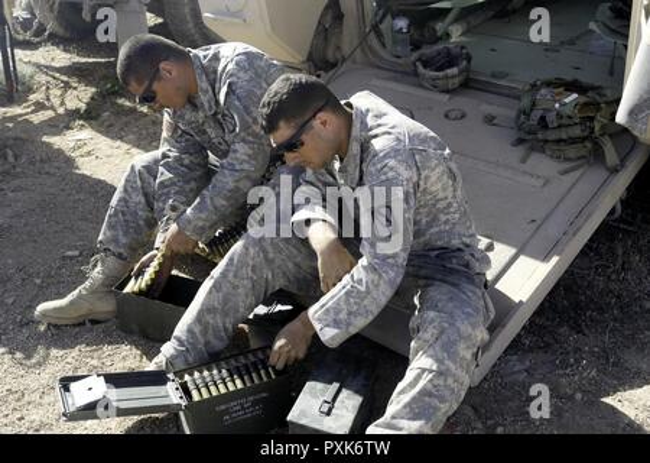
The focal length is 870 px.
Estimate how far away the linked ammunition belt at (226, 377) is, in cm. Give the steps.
Edge pixels: (179, 388), (268, 363)
Actual size ~ 33.3 cm
Apparent size = sqrt((268 - 179)**2 + (388 - 363)**2) = 92 px
Distance = focal length * actual size / apparent size = 870 * 33.3 / 92 = 314.9 cm
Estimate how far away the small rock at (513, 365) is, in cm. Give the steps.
Edge pixels: (500, 368), (530, 362)
Actual size ~ 12.3 cm
Apparent size = sqrt((530 - 500)**2 + (368 - 362)**2) = 31 px
Distance = focal length * actual size / apparent size = 870 * 12.3 / 31 = 345.2 cm
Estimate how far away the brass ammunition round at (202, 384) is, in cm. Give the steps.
Edge pixels: (196, 370), (207, 398)
Actual size ~ 10.8 cm
Apparent size = sqrt((207 - 196)**2 + (398 - 370)**2) = 30 px
Distance = focal length * actual size / apparent size = 870 * 10.8 / 30 = 313.2 cm
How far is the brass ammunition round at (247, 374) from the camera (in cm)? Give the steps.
Edge pixels: (242, 364), (249, 386)
Actual size ~ 8.4 cm
Apparent size = sqrt((249 - 242)**2 + (386 - 364)**2) = 23 px
Distance = focal length * actual size / apparent size = 870 * 8.4 / 23 = 317.7 cm
